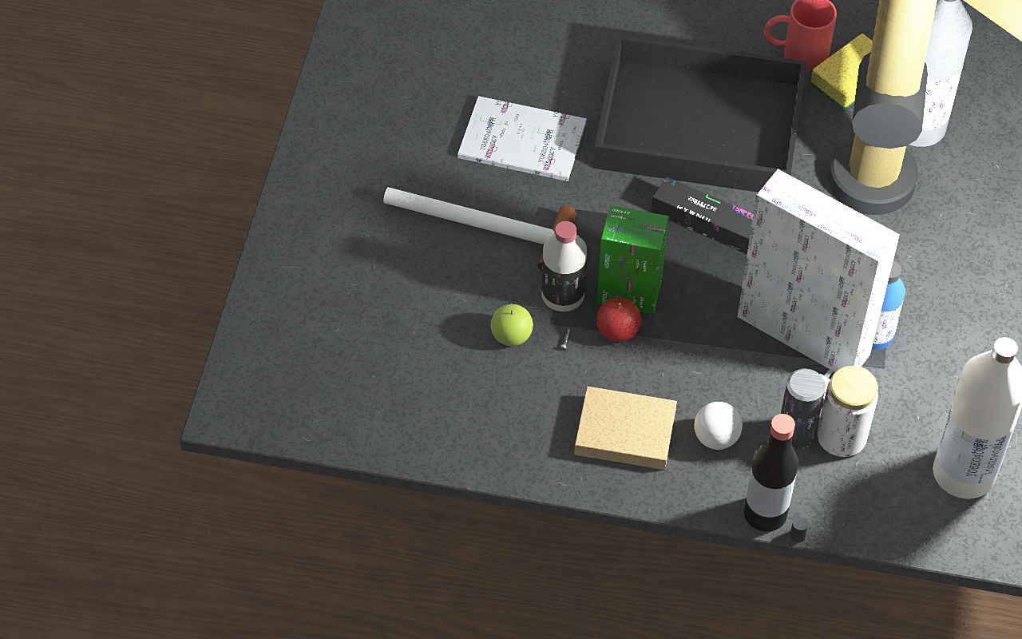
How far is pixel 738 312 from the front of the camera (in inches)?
130.85

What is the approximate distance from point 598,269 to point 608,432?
0.30 m

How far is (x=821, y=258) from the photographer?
3104 mm

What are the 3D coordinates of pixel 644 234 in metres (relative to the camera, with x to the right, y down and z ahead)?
(0.189, -0.120, 3.218)

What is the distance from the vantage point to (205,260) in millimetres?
4241

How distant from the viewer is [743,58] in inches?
139.95

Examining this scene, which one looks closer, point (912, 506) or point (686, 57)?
point (912, 506)

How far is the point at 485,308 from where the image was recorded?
3.34 m

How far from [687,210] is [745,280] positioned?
0.19 m

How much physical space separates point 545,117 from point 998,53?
736 mm

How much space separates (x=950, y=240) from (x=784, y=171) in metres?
0.27

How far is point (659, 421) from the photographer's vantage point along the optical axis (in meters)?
3.20

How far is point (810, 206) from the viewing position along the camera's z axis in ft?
10.11

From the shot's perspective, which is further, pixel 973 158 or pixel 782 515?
pixel 973 158

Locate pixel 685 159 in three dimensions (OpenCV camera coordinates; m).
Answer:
(0.262, -0.241, 3.433)

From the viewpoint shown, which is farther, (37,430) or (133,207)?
(133,207)

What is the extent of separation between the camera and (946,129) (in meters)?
3.54
